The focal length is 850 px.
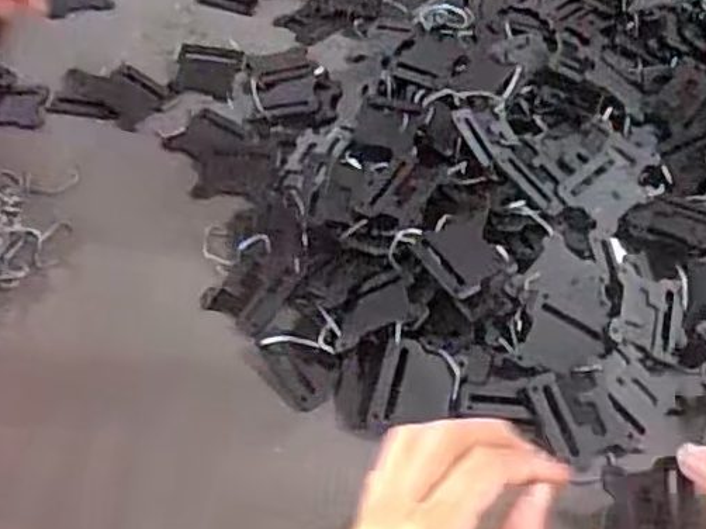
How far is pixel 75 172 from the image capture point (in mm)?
568

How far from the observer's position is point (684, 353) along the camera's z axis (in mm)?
462

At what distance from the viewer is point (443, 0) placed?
2.115ft

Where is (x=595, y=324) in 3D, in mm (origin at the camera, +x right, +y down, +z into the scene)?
(134, 33, 463)

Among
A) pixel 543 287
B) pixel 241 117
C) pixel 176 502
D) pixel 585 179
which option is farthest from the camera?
pixel 241 117

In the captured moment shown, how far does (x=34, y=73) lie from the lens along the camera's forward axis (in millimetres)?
634

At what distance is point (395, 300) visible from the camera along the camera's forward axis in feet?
1.526

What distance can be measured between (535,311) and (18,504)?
273 mm

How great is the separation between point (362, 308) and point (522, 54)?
243 mm

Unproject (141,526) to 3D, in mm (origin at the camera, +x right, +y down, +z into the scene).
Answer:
(-99, 123, 411)

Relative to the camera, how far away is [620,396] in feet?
1.461

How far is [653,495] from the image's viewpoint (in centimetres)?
39.7

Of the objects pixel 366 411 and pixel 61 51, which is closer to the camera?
pixel 366 411

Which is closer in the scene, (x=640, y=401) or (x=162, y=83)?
(x=640, y=401)

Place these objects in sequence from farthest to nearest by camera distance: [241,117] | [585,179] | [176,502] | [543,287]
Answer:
[241,117] → [585,179] → [543,287] → [176,502]

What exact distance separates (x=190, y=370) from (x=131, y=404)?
0.113 ft

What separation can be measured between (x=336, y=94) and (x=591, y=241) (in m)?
0.215

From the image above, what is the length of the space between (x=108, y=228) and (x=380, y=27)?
0.859 feet

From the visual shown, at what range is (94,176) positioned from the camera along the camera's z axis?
566mm

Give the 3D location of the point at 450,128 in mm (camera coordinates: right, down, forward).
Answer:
(63, -88, 544)

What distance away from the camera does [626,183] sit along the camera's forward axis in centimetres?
52.4

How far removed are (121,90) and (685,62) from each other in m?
0.405

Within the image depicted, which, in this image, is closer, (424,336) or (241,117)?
(424,336)
